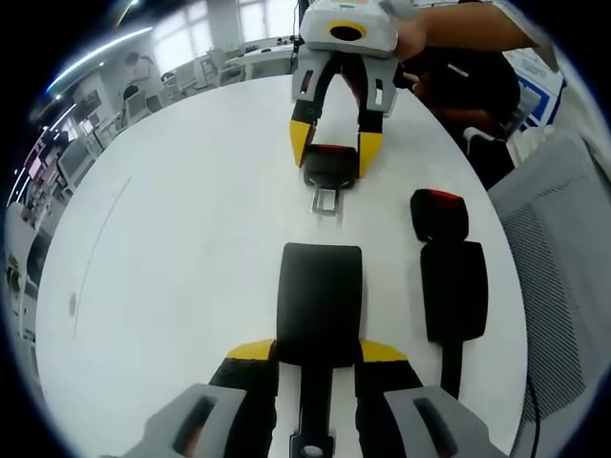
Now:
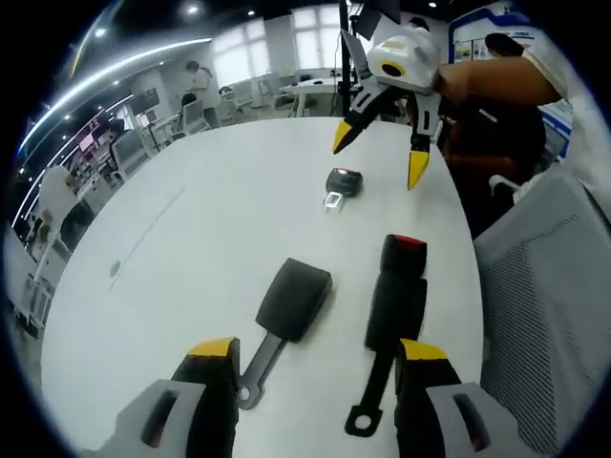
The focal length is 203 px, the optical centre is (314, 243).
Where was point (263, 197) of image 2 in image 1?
[231, 165]
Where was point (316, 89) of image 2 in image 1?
[264, 57]
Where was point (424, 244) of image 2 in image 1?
[461, 199]
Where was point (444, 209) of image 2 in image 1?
[450, 159]
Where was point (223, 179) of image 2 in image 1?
[175, 156]
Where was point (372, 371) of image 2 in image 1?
[440, 366]
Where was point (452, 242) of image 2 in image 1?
[470, 195]
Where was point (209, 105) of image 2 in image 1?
[152, 93]
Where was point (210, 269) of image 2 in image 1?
[178, 280]
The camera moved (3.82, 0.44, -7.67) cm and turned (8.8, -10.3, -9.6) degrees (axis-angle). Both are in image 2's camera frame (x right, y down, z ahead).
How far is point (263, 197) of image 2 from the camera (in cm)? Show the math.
Same point in image 1: (231, 165)
Lens distortion: too large to triangulate
Depth by eye ≈ 31.7 cm
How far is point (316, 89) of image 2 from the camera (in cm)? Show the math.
Same point in image 1: (264, 57)
Lens distortion: too large to triangulate
Depth by eye ≈ 149.4 cm
